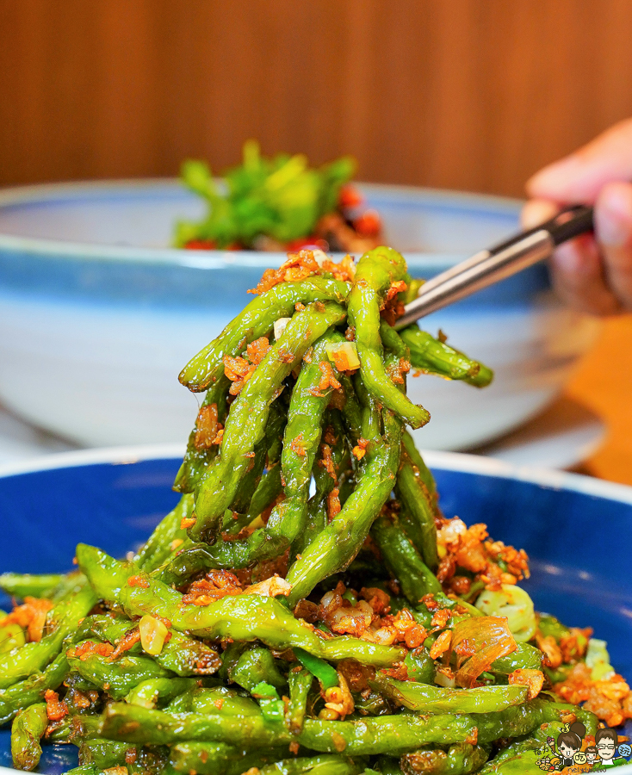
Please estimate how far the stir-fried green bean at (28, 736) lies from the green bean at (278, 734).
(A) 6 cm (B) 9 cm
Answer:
(A) 6 cm
